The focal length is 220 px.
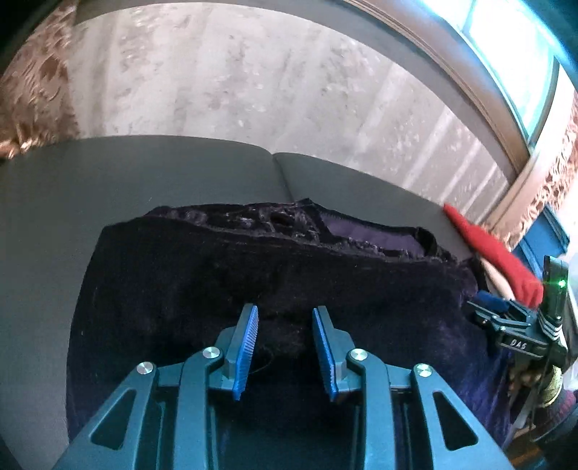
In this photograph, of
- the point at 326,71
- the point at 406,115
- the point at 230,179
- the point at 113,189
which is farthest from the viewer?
the point at 406,115

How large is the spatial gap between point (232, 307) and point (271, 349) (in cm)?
3.1

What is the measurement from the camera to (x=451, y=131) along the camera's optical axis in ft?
1.200

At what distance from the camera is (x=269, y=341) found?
0.108 metres

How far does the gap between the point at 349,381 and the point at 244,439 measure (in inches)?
2.25

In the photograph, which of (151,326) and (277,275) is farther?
(277,275)

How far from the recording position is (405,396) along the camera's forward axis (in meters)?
0.060

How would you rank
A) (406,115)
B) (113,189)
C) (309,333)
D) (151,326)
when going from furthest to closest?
(406,115)
(113,189)
(309,333)
(151,326)

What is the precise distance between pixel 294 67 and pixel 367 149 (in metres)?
0.216

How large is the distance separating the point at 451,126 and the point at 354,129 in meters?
0.278

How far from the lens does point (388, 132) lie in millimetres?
362

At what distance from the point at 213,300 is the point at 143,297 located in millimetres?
40

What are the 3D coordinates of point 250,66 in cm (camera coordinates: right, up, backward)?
(-5.1, 27.7, -24.4)

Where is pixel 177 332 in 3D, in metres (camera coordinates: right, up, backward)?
(-0.054, -0.040, -0.098)

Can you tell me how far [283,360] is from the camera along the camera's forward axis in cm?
10.4

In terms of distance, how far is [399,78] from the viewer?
0.273m

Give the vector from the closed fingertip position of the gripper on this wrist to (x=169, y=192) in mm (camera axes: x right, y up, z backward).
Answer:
(-102, 87, -42)

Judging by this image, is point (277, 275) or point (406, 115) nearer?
point (277, 275)

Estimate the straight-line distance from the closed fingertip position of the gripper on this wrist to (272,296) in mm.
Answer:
14

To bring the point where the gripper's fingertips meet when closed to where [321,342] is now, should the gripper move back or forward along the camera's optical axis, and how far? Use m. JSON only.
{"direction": "back", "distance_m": 0.038}

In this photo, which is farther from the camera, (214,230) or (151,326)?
(214,230)

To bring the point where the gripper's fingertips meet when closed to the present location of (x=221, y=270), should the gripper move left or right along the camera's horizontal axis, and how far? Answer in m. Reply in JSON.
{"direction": "left", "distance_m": 0.036}

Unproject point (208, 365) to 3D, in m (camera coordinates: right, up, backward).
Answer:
(-0.027, -0.041, -0.069)

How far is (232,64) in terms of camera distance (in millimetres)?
236

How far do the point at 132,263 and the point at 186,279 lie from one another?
0.036 m

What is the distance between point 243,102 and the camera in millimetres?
290

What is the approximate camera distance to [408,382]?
6.2 cm
